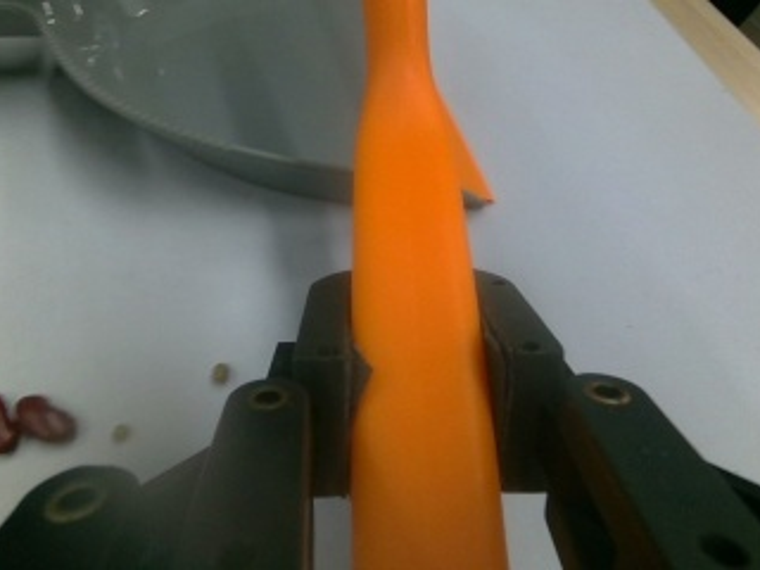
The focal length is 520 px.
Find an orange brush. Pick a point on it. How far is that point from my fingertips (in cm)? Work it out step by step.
Where the fingertips would meet: at (403, 314), depth ~ 11.2 cm
Orange brush: at (419, 238), depth ~ 8.5 cm
Forward = object depth - fingertip depth = 8.5 - 11.2 = -2.7 cm
Right of the fingertips ~ 0.1 cm
Down from the fingertips ~ -1.4 cm
Total distance = sqrt(forward**2 + right**2 + down**2) = sqrt((-2.7)**2 + 0.1**2 + (-1.4)**2) = 3.0 cm
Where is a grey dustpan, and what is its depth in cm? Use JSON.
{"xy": [219, 98], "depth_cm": 20.5}
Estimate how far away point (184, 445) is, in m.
0.13
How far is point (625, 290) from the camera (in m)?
0.18
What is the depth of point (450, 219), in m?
0.09
